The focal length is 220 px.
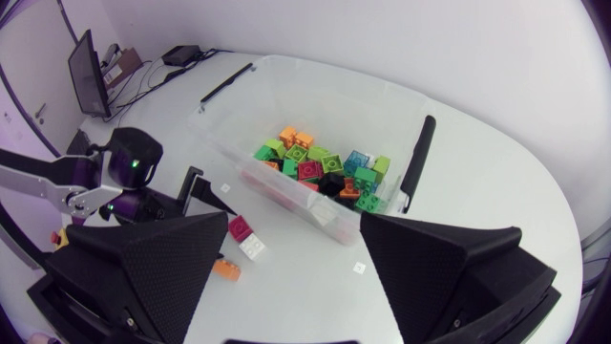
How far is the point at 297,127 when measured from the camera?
41.4cm

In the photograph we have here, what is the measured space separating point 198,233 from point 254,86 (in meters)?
0.31

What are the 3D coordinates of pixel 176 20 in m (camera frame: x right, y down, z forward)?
(-0.631, -0.735, 0.831)

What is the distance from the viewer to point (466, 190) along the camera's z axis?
0.32m

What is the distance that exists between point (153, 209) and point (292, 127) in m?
0.29

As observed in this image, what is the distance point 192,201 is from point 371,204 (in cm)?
33.7

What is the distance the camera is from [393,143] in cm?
29.7

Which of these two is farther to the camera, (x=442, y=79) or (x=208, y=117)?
(x=442, y=79)

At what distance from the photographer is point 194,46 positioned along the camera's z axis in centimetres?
83.3

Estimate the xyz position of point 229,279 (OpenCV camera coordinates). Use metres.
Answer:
(-0.108, 0.190, 0.300)

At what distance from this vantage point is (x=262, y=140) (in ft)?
1.35

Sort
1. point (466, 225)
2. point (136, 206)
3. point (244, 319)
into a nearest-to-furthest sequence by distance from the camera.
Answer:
point (136, 206) < point (244, 319) < point (466, 225)

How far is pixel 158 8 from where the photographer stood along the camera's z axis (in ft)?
2.65

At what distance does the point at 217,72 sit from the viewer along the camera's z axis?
71.4 centimetres

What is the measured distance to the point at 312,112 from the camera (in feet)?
1.19

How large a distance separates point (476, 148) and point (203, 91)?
2.597 ft

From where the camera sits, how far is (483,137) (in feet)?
1.25

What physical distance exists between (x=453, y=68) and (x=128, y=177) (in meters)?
0.65

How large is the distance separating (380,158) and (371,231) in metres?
0.25

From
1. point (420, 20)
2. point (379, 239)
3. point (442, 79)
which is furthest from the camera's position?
point (442, 79)

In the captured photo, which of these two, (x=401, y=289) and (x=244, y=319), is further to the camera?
(x=244, y=319)

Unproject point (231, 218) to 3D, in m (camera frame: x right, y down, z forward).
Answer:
(-0.116, 0.102, 0.365)
